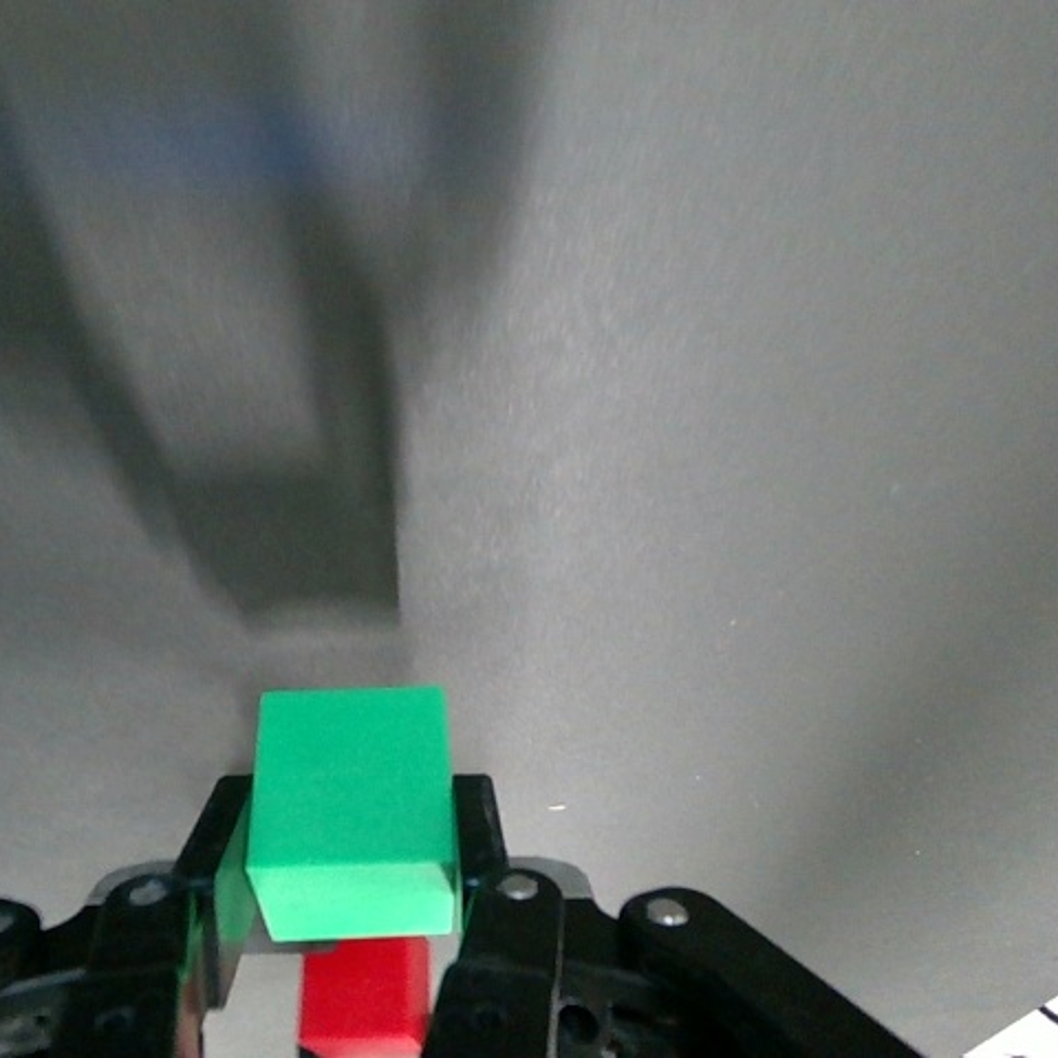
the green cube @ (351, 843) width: 1.3 in
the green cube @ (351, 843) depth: 5.5 in
